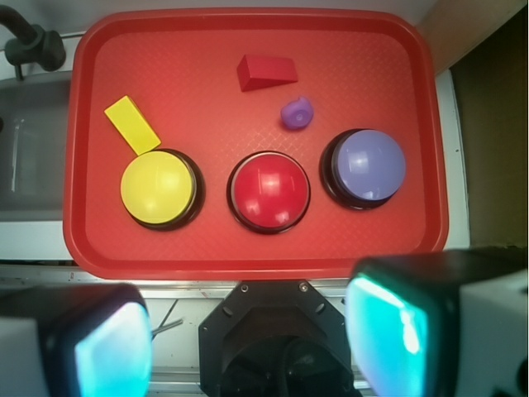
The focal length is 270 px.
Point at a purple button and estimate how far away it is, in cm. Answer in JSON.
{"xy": [372, 163], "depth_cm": 26.7}
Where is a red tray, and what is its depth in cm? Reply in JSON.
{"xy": [364, 64], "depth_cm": 31.2}
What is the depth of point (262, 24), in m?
0.307
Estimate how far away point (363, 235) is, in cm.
29.3
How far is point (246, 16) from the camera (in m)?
0.299
